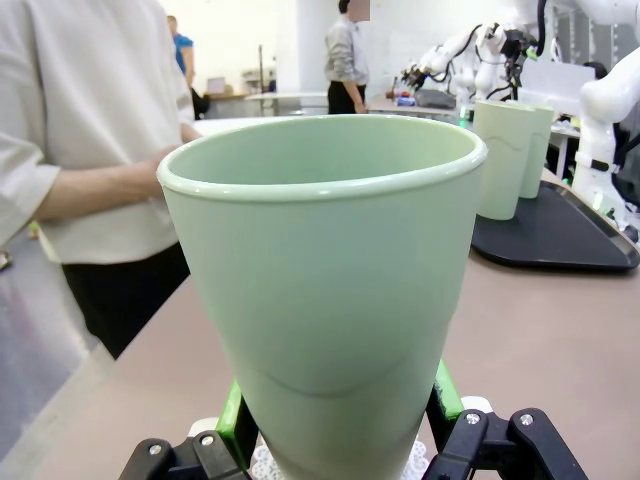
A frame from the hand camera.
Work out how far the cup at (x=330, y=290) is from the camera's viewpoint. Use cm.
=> About 6.3 cm from the camera.
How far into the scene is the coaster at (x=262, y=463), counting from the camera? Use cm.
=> The coaster at (x=262, y=463) sits about 17.9 cm away.
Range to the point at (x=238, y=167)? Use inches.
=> Its depth is about 4.3 in.
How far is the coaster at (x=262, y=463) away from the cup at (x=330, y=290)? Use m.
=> Approximately 0.167 m.
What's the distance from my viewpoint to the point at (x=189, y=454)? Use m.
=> 0.087 m from the camera.
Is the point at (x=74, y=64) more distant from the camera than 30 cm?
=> yes
